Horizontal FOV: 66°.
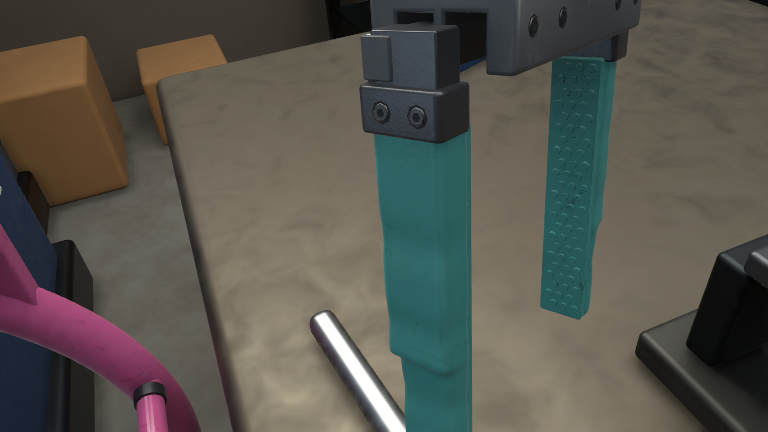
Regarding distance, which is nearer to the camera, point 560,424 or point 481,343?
point 560,424

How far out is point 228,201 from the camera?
723mm

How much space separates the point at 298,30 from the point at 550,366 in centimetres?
283.5

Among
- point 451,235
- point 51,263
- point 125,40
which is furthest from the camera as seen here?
point 125,40

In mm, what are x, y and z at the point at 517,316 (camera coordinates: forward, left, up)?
(543, -123, -93)

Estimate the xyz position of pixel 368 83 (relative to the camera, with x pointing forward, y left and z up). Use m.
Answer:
(0.130, 0.003, 0.029)

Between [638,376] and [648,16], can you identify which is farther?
[648,16]

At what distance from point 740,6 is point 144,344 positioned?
1.62m

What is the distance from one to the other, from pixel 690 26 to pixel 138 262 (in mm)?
1674

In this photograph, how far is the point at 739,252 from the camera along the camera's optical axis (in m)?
0.40

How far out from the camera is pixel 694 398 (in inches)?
17.31

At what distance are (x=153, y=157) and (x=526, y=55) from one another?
8.291 feet

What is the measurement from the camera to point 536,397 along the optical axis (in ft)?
1.56

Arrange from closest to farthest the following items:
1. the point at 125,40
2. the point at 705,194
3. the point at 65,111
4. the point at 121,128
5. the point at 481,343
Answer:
the point at 481,343
the point at 705,194
the point at 65,111
the point at 121,128
the point at 125,40

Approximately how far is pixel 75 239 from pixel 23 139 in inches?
15.10

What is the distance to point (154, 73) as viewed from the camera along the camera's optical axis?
237.3 centimetres

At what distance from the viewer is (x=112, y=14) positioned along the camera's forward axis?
8.796ft

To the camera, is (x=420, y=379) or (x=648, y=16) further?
(x=648, y=16)

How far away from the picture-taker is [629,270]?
0.58 meters

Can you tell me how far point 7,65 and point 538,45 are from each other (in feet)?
8.28

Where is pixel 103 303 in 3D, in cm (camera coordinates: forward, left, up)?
(177.9, 84.7, -26.4)

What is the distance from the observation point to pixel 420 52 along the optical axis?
0.389 feet

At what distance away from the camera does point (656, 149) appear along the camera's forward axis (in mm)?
741
